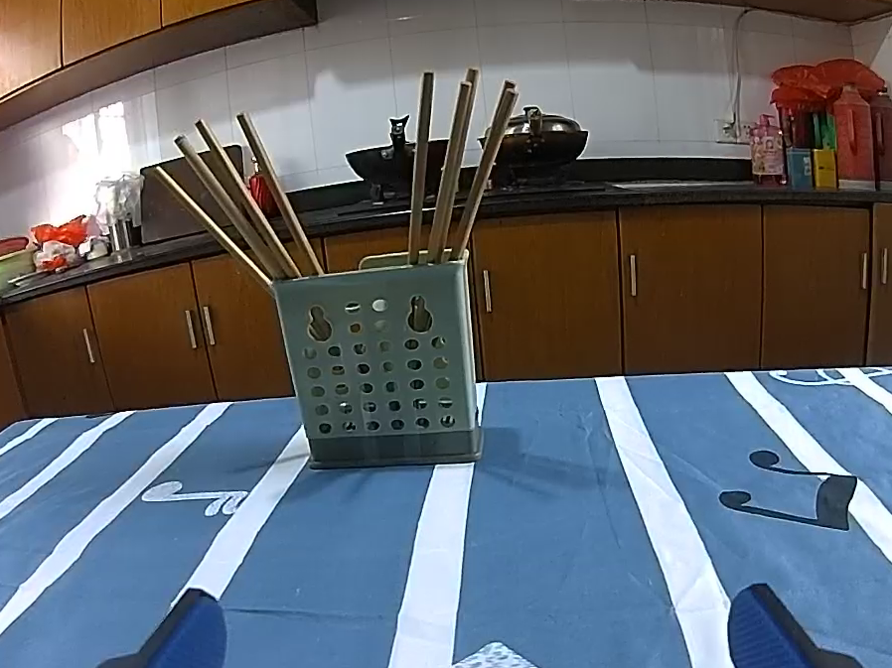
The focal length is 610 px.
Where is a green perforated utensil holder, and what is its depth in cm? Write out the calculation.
Location: (378, 340)
Endpoints: (290, 369), (472, 354)
Size in the image = √((472 − 290)² + (369 − 354)²) = 183 px
Physical size ≈ 13.0 cm
Depth = focal length × physical size ÷ size in the image = 610 × 13.0 ÷ 183 = 43.3 cm
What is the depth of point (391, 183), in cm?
165.5
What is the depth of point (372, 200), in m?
1.76
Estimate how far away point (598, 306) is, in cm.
155.8
